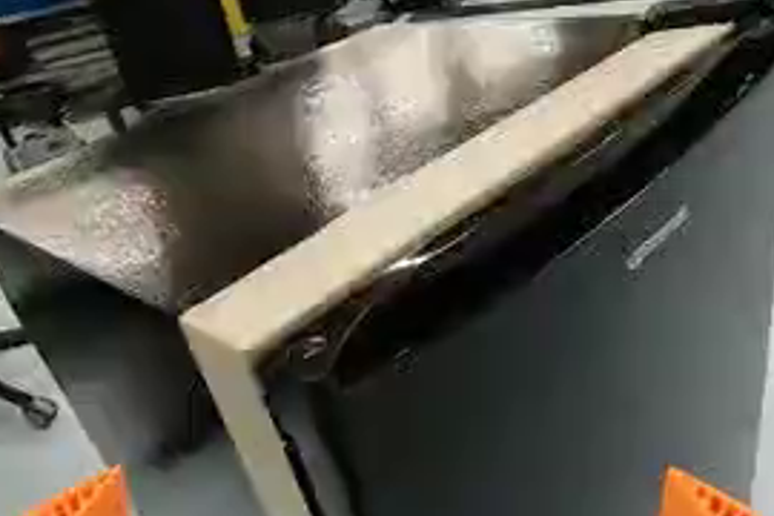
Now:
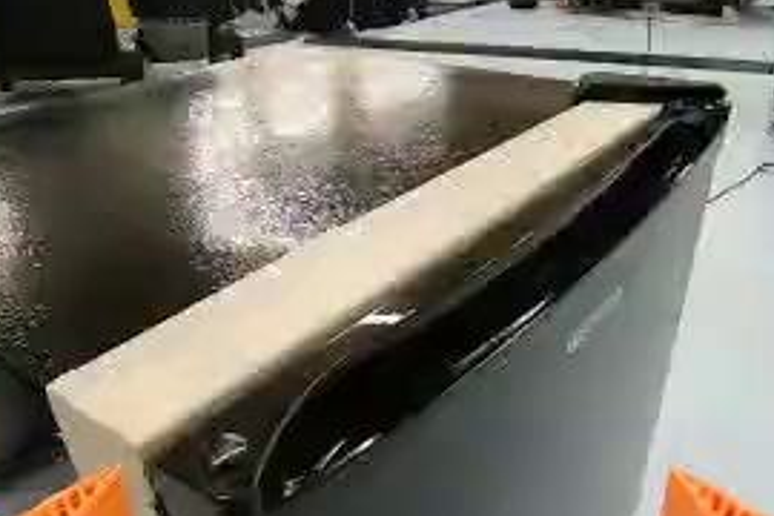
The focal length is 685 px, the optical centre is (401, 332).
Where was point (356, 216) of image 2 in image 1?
[425, 164]
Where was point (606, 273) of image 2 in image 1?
[666, 191]
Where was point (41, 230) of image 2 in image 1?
[178, 208]
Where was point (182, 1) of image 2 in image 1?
[289, 1]
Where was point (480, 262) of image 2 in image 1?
[532, 190]
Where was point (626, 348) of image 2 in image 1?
[709, 266]
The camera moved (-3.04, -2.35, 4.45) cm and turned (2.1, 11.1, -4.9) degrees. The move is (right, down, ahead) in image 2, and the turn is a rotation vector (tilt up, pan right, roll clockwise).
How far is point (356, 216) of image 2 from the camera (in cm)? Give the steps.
In image 1: (425, 164)
Lens distortion: small
With the camera's turn undone = (425, 164) rotated by (-2.1, -11.1, 4.9) degrees = (305, 186)
Shift in x = 305 - 356 = -51 px
Pixels from centre = 305 - 401 = -96 px
Depth = (focal length * move right - pixels from centre * move ahead) / shift = (685 * (-3.04) - (-96) * 4.45) / (-51) = (-2082.4 - (-427.2)) / (-51) = -1655.2 / (-51) = 32.5 cm
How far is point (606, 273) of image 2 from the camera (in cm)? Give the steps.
In image 1: (666, 191)
Lens distortion: small
With the camera's turn undone = (666, 191) rotated by (-2.1, -11.1, 4.9) degrees = (531, 240)
Shift in x = 531 - 606 = -75 px
Pixels from centre = 531 - 401 = 130 px
Depth = (focal length * move right - pixels from centre * move ahead) / shift = (685 * (-3.04) - 130 * 4.45) / (-75) = (-2082.4 - 578.5) / (-75) = -2660.9 / (-75) = 35.5 cm
